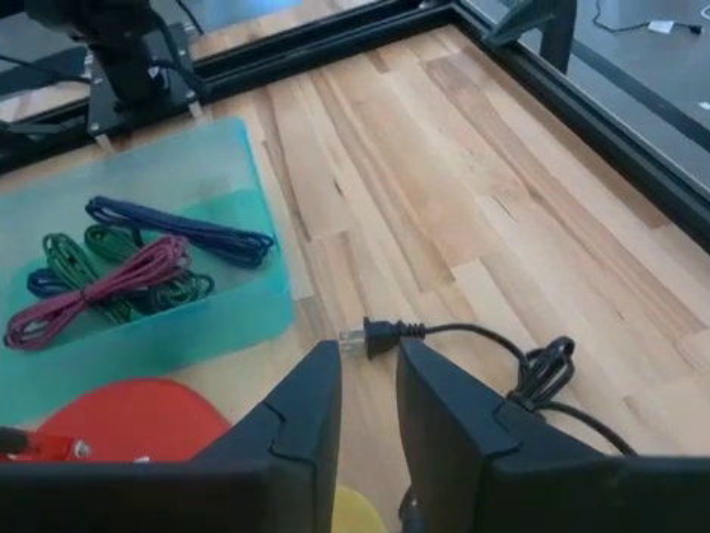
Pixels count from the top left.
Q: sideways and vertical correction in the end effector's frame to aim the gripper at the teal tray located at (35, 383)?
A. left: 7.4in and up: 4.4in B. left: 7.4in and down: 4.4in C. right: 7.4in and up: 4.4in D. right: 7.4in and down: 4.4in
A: B
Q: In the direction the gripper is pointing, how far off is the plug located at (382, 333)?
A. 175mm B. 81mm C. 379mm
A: A
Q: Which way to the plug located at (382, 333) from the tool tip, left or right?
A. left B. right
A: B
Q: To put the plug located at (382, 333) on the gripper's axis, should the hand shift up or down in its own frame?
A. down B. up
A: A
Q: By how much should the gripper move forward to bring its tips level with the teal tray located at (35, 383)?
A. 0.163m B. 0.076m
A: A
